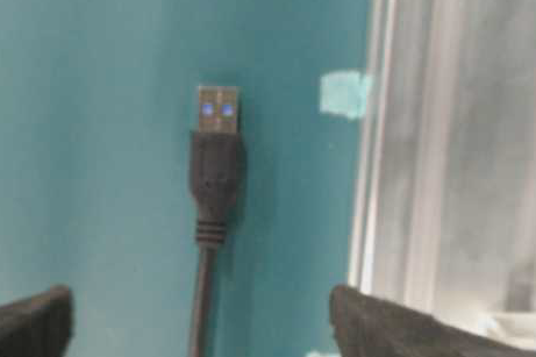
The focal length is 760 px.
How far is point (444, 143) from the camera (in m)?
0.21
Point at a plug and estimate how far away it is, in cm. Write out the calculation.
Location: (219, 155)
Edges: (217, 87), (217, 247)
Size in the image = 247 - 87 = 160 px
Physical size ≈ 4.8 cm
Distance = focal length * physical size / size in the image = 760 * 4.8 / 160 = 22.8 cm
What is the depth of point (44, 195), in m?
0.24
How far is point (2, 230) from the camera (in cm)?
24.4
